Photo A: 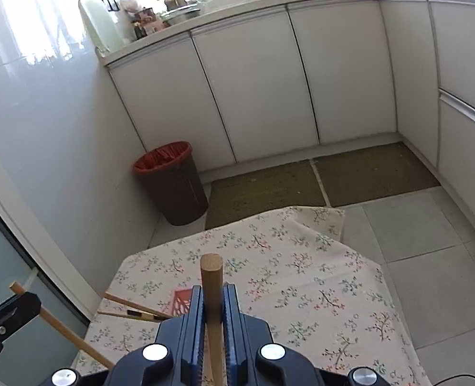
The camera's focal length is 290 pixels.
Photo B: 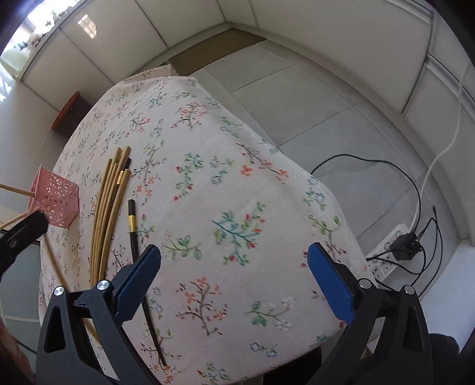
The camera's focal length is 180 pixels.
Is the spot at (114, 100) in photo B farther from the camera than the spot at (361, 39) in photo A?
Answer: no
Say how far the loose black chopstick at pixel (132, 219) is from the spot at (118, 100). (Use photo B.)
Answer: approx. 0.323m
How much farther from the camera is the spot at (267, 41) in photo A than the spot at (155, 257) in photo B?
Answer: 0.966m
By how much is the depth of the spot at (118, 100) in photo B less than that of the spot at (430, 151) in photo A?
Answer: 0.634m
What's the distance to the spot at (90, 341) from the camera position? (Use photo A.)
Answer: approx. 0.521m
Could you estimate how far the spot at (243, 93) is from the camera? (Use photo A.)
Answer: approx. 1.196m
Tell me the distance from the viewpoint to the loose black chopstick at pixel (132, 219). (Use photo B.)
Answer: approx. 0.183m
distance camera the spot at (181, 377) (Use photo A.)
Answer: approx. 0.067m
